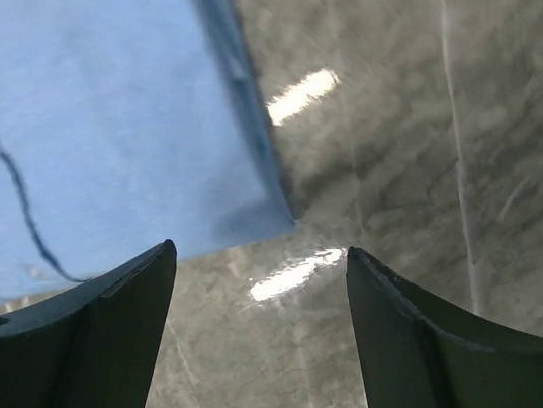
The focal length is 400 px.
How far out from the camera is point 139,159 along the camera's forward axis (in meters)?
0.167

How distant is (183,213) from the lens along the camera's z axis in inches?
6.78

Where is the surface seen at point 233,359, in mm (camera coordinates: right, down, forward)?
(-21, 85, 214)

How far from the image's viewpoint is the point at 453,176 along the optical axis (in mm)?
153

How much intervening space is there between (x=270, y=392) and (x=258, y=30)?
0.180 metres

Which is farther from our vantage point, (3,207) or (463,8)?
(3,207)

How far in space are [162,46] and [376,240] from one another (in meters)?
0.117

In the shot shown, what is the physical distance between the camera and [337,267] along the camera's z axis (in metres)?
0.180

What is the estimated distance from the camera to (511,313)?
16.0 cm

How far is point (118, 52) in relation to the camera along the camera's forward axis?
0.156m

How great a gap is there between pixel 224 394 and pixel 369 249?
0.403 ft

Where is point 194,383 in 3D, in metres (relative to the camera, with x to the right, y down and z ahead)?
(-0.045, 0.104, 0.228)

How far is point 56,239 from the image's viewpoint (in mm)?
193

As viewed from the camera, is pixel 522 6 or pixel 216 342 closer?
pixel 522 6

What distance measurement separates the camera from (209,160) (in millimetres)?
162

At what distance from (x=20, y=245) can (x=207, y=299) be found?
0.323 feet

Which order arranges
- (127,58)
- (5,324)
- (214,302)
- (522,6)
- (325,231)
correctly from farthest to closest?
1. (214,302)
2. (325,231)
3. (127,58)
4. (522,6)
5. (5,324)

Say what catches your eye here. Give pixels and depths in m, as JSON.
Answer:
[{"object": "shirt", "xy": [85, 113], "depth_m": 0.168}]
